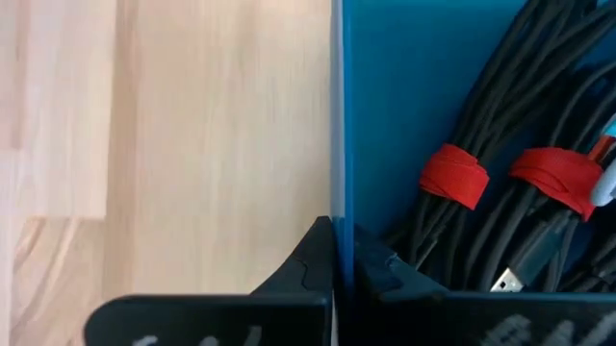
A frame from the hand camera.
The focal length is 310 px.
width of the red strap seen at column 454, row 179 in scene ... 2.1 centimeters
